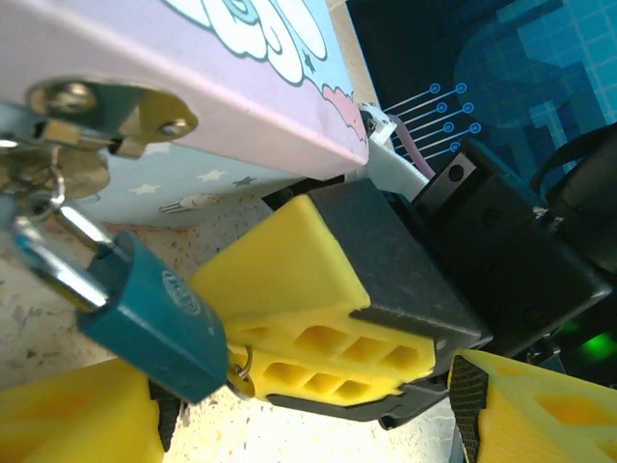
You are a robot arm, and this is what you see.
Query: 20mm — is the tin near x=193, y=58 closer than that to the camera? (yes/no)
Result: No.
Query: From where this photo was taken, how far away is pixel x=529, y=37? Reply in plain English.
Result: Relative to the camera, pixel x=529, y=37 sits at a depth of 594mm.
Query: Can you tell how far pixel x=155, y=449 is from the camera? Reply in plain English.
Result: In this image, the depth of pixel x=155, y=449 is roughly 81mm.
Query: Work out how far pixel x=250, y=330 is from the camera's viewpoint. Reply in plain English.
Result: From the look of it, pixel x=250, y=330 is 81mm from the camera.
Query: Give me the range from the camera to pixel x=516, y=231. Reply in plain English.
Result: Pixel x=516, y=231 appears at a camera distance of 108mm.
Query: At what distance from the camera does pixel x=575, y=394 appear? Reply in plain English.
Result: Pixel x=575, y=394 has a depth from the camera of 70mm.
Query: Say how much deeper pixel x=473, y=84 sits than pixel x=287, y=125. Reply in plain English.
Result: From the camera, pixel x=473, y=84 is more distant than pixel x=287, y=125 by 557mm.
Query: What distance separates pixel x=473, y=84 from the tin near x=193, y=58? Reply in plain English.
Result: The Euclidean distance from pixel x=473, y=84 to the tin near x=193, y=58 measures 688mm.
